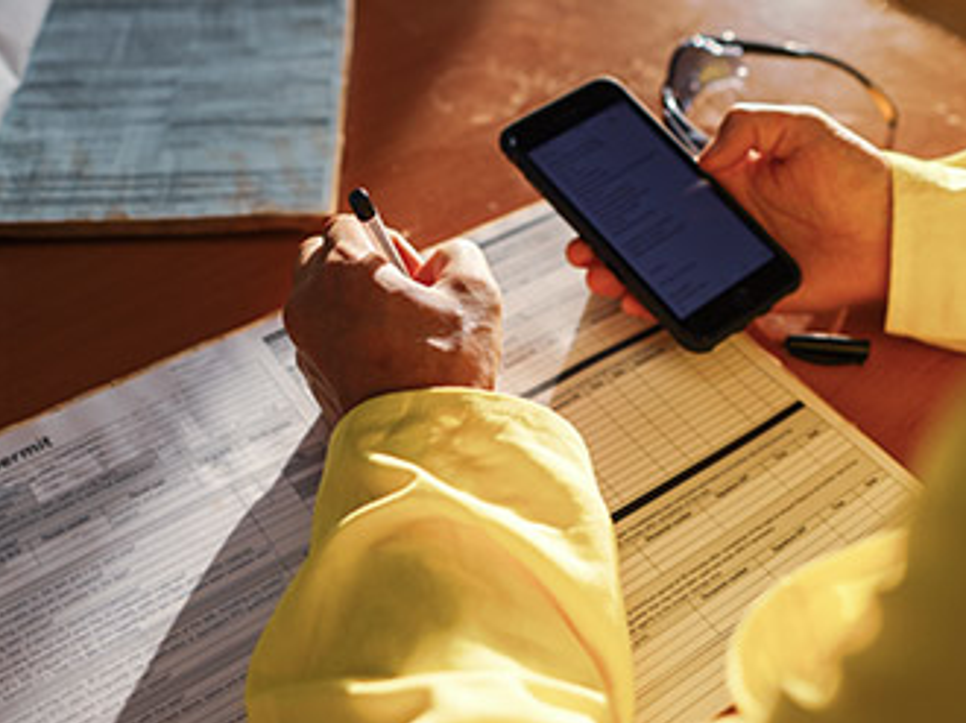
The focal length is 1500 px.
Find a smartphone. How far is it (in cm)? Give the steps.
Pixel: (651, 212)
Endpoints: (540, 109), (759, 314)
Size in the image = √((759 - 540)² + (314 - 109)²) = 300 px
Actual size ≈ 13.2 cm
Depth = focal length × actual size / size in the image = 1500 × 13.2 / 300 = 66.0 cm
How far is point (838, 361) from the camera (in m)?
0.658
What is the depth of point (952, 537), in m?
0.350
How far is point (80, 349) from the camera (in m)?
0.656
